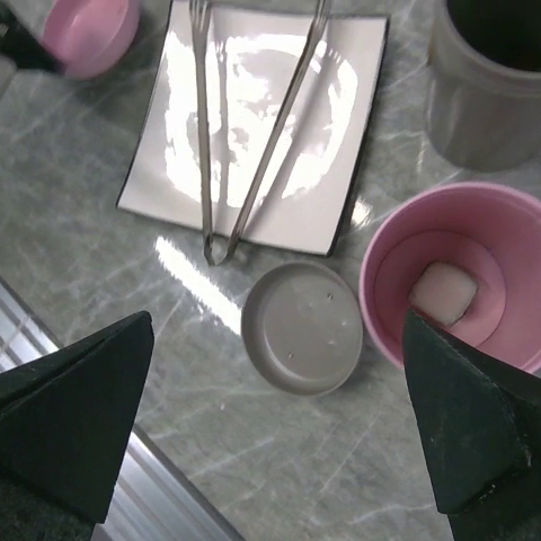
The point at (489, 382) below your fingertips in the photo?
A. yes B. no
A
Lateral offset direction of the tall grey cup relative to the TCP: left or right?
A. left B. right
B
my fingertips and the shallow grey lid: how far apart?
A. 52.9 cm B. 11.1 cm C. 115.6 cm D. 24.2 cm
D
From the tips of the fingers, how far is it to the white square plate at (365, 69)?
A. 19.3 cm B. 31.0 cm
B
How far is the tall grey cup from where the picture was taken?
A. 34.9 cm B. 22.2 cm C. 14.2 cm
B
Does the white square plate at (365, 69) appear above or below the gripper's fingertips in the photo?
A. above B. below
A
